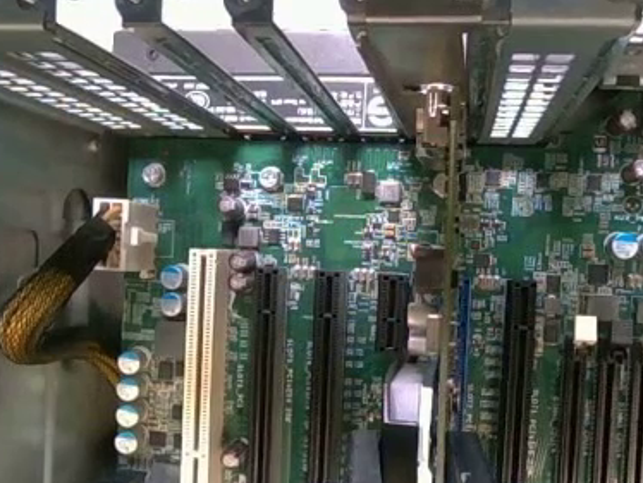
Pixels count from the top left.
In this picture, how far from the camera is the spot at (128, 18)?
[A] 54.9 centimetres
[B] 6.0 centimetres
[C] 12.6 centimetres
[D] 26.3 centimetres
[C] 12.6 centimetres
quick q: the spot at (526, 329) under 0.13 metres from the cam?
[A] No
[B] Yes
[A] No
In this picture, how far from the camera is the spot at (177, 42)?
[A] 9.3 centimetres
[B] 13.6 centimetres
[B] 13.6 centimetres
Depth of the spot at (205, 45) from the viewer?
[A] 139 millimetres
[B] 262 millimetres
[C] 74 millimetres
[A] 139 millimetres
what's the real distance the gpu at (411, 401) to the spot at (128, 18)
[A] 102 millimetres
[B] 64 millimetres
[A] 102 millimetres
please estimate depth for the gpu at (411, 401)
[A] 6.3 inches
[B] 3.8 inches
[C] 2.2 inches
[A] 6.3 inches
